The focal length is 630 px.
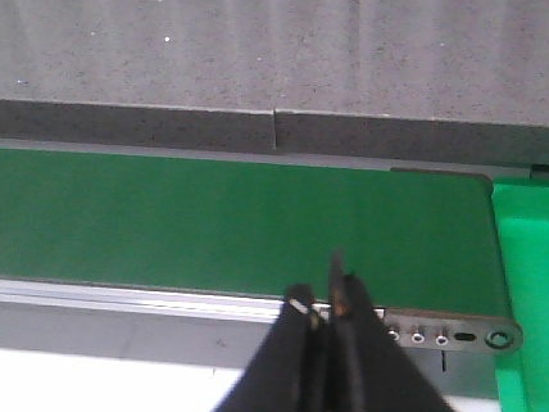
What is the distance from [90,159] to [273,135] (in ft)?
0.51

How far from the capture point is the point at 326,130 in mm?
543

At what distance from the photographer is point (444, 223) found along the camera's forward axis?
44.7cm

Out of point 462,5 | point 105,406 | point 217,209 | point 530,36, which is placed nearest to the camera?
point 105,406

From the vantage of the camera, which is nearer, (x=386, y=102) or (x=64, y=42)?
(x=386, y=102)

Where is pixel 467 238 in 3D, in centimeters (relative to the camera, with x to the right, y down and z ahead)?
(13.3, 2.2, 43.3)

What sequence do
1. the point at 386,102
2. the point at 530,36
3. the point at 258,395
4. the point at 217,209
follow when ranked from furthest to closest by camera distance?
the point at 530,36 → the point at 386,102 → the point at 217,209 → the point at 258,395

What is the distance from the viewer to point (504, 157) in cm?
52.6

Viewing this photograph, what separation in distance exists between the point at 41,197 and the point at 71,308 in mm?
104

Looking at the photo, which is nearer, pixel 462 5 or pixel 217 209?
pixel 217 209

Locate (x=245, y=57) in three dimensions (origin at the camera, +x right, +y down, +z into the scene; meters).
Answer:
(-0.030, -0.152, 0.639)

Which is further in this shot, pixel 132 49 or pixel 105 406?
pixel 132 49

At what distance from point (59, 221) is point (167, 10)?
38.0cm

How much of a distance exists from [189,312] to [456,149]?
266 millimetres

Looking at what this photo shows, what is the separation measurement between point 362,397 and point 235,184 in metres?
0.42

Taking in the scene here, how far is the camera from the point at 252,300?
15.79 inches

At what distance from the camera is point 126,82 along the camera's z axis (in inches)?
23.52

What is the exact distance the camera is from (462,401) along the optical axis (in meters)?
0.41

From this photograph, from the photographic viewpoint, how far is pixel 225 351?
0.46 metres

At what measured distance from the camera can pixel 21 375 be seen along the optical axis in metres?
0.45

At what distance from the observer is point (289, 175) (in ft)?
1.65

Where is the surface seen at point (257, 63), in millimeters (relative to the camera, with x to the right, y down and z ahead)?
(-17, -142, 623)

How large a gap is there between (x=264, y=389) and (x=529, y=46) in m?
0.64
